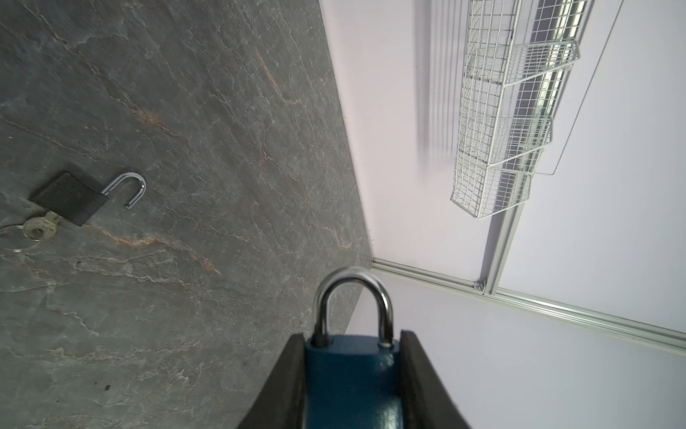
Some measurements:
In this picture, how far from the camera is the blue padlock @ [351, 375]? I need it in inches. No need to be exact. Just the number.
3
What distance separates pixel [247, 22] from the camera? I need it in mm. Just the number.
313
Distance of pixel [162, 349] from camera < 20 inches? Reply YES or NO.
YES.
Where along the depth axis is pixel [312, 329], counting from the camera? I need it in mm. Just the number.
556
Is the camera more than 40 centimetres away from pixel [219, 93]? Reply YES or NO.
NO.
